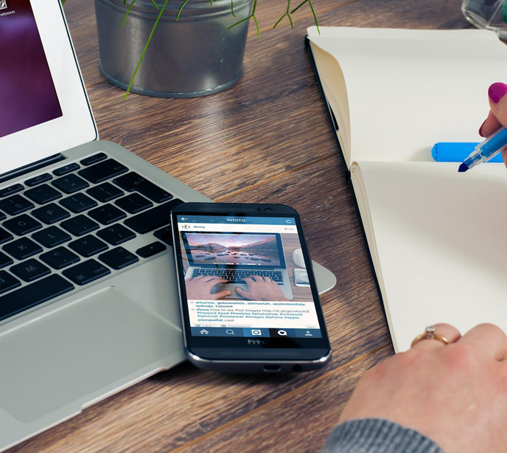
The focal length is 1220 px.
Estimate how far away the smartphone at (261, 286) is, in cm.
68.6
